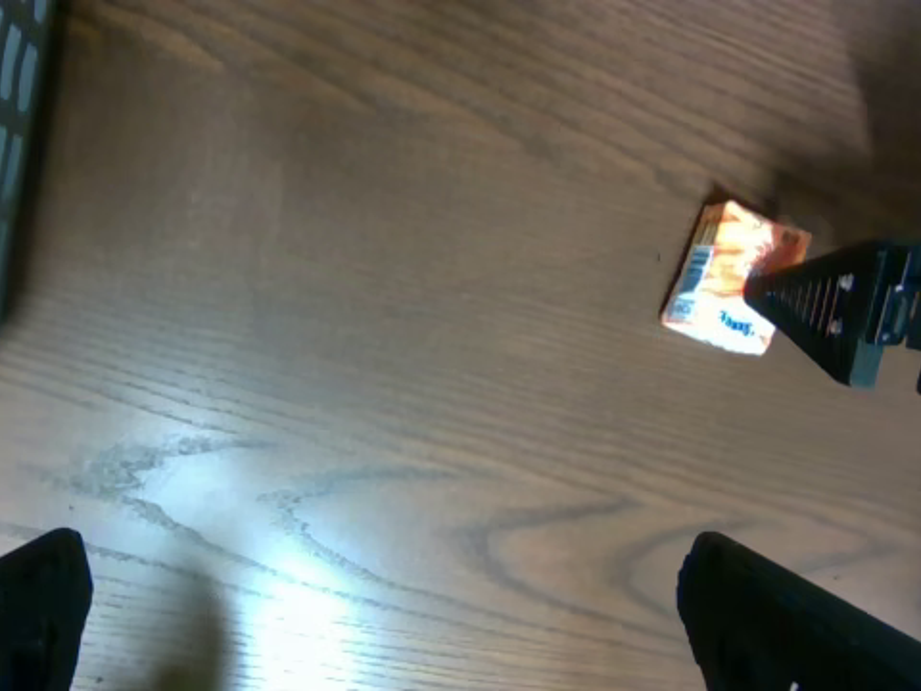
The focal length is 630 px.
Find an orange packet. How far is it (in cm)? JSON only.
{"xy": [741, 242], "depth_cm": 33.7}
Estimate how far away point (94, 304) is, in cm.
31.1
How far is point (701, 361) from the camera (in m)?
0.369
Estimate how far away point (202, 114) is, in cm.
30.8
